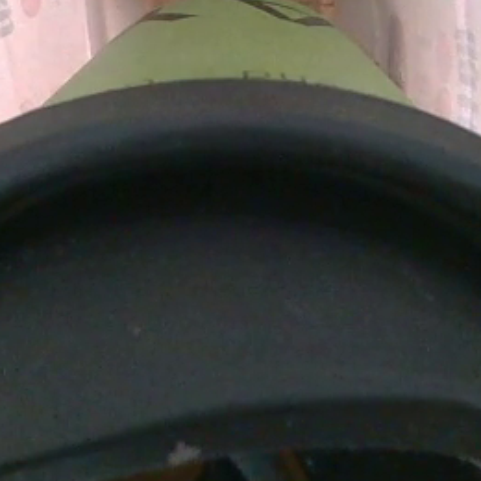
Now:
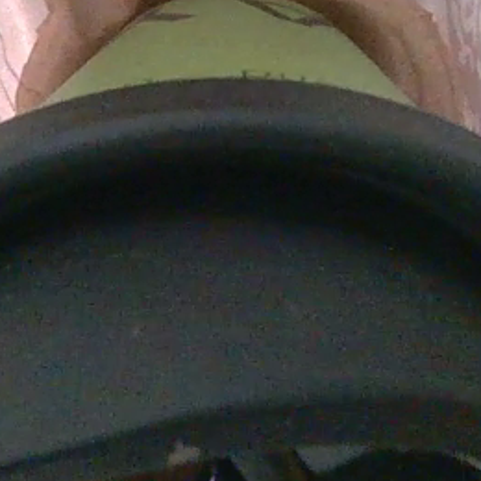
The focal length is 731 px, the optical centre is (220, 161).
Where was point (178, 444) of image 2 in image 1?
on the gripper
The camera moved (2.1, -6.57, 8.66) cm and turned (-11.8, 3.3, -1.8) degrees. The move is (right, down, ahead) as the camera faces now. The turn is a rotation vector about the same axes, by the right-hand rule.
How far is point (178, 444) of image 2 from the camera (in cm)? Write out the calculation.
Match in image 1: it moves with the camera, so can't triangulate
Depth ≈ 5.0 cm
